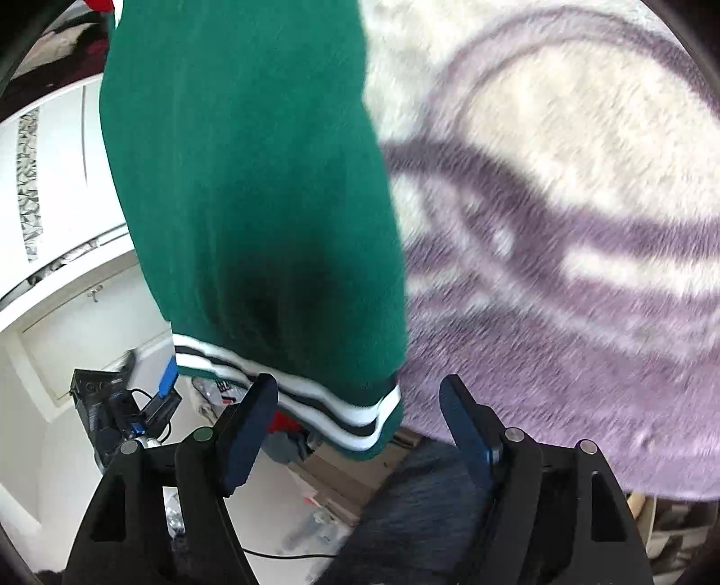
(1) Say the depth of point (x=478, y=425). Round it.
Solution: roughly 8 centimeters
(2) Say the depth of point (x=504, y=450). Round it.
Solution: roughly 7 centimeters
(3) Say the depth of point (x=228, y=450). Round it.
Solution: roughly 7 centimeters
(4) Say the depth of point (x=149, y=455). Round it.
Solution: roughly 7 centimeters
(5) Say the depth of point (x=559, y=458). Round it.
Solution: roughly 6 centimeters
